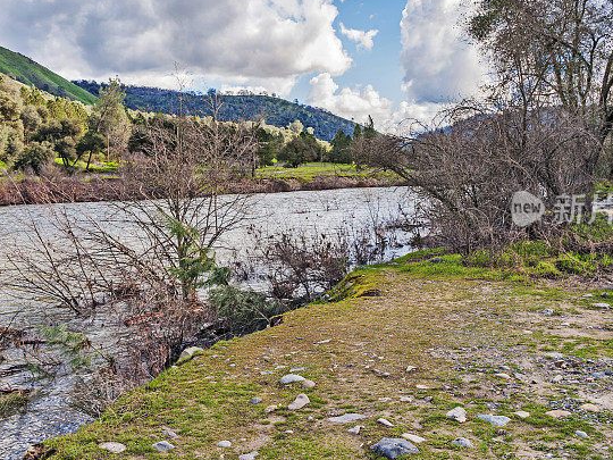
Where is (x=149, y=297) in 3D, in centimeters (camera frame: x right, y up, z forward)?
(-284, -120, 814)

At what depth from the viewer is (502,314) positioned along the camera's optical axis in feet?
24.3

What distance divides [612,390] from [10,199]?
4580cm

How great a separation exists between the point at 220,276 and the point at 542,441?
6.57 meters

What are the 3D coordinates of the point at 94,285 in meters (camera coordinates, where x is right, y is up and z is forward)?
(-5.25, -1.36, 11.17)

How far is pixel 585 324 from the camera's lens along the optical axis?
6.64 meters

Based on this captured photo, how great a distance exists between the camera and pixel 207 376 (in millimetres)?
5510

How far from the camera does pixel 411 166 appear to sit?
12177 mm

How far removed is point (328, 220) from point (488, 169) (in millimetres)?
14799

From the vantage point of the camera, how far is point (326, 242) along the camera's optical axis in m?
15.4

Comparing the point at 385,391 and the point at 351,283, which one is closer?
the point at 385,391

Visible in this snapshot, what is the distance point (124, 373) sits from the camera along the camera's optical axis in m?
6.77

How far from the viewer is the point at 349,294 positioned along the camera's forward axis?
9.82m

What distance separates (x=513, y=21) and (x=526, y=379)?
1155cm

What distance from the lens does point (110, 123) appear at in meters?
69.0

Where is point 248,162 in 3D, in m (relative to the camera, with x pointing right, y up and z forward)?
(-1.30, 1.51, 9.91)

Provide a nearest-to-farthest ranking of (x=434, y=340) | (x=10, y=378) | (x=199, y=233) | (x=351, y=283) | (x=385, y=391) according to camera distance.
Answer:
(x=385, y=391)
(x=434, y=340)
(x=10, y=378)
(x=199, y=233)
(x=351, y=283)

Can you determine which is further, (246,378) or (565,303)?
(565,303)

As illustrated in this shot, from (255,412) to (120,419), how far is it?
1317mm

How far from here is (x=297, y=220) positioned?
2491cm

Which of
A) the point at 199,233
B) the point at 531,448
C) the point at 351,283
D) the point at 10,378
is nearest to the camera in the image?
the point at 531,448

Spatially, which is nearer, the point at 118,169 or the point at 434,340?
the point at 434,340

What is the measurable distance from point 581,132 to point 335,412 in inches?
374
